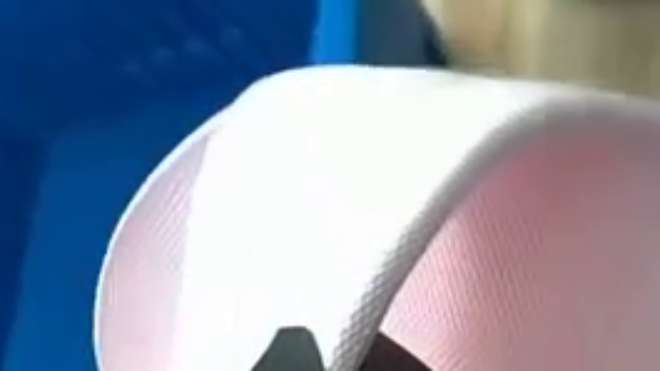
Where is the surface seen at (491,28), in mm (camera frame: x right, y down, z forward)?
(113, -110, 589)

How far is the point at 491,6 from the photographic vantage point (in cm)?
59.7

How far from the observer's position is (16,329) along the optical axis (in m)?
0.68

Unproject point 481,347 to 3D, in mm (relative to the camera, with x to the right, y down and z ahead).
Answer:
(28, 30, 151)

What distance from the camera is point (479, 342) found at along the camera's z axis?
151 millimetres

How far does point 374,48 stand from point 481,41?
0.591 ft

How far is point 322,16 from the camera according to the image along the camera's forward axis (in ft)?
1.27

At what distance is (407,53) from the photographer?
504mm

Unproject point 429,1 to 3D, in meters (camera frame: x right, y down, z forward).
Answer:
(0.074, -0.139, 0.630)

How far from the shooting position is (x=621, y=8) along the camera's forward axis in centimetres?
54.0

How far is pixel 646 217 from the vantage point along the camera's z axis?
6.07 inches

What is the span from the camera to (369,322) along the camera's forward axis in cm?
9.8

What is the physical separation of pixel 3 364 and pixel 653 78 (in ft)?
1.79

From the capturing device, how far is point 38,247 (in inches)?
27.80
